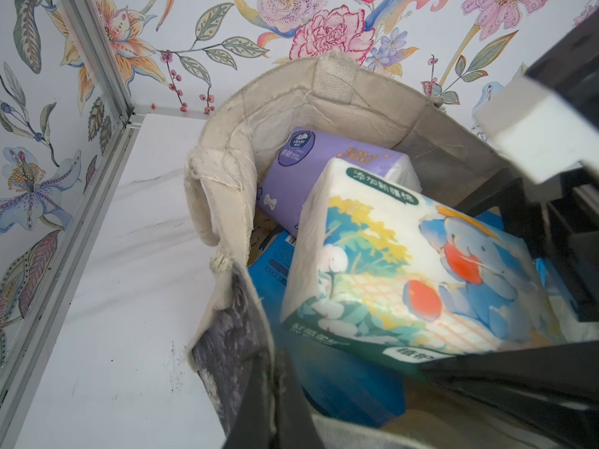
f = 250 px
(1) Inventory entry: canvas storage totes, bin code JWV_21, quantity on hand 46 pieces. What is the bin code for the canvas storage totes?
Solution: The bin code is JWV_21.
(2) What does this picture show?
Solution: A gripper reaches into an open beige fabric bag holding colorful soft packs, on a white surface beside a wall with a floral pattern.
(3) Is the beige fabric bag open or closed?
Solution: Open
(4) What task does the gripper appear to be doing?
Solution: Moving a soft pack into or out of a bag
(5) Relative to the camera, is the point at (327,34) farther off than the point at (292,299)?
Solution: Yes
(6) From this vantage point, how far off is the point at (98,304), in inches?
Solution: 13 inches
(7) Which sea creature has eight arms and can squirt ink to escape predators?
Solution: The octopus has eight arms and can squirt ink.
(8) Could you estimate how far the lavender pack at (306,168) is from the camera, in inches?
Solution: 9 inches
